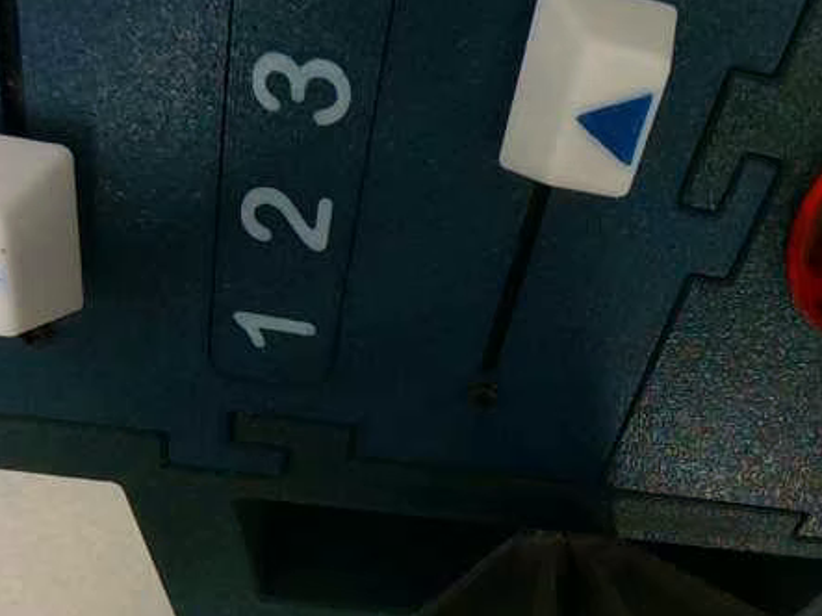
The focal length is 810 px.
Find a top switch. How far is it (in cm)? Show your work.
Pixel: (602, 34)
Edges: (519, 72), (658, 107)
Span in pixels = sqrt((658 - 519)**2 + (107 - 72)**2) = 143 px
True span ~ 1.3 cm
Distance = focal length * true span / span in pixels = 810 * 1.3 / 143 = 7.4 cm
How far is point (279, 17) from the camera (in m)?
0.071
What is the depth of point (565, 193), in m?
0.084
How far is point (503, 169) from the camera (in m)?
0.082
